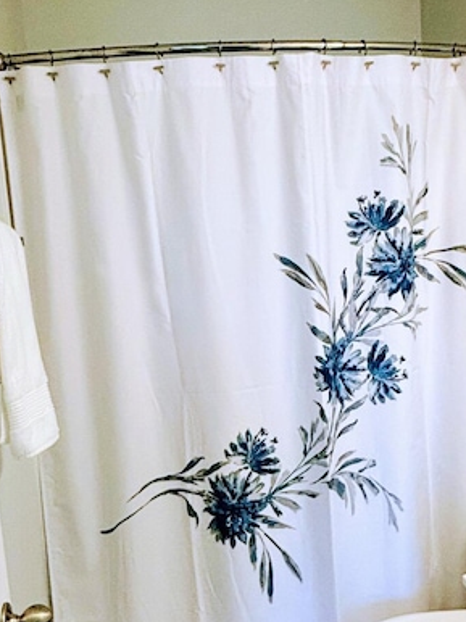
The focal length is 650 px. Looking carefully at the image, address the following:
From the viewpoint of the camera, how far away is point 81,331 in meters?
1.89

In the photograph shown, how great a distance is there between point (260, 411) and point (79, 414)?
52cm

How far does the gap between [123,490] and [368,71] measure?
1.40 meters

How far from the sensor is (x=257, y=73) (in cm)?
186

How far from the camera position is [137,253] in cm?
188

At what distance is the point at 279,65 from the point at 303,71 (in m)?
0.07

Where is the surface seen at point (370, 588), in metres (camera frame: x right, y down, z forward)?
(0.43, 0.88, 1.95)

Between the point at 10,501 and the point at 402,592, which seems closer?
the point at 10,501

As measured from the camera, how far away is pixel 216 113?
1.86 meters

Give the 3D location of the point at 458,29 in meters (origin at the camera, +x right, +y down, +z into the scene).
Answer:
(0.79, -0.97, 2.24)

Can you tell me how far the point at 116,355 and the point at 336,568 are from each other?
0.93 meters

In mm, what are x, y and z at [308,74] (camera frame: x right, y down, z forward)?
(220, -658, 1857)

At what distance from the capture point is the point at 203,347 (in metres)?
1.89

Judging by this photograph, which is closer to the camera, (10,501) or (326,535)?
(10,501)

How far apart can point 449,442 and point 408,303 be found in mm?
465

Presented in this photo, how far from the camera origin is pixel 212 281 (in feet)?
6.15

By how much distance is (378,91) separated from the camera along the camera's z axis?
6.20 ft

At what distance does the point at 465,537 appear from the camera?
6.50 ft

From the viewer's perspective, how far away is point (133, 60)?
1857mm

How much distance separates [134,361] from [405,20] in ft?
5.71
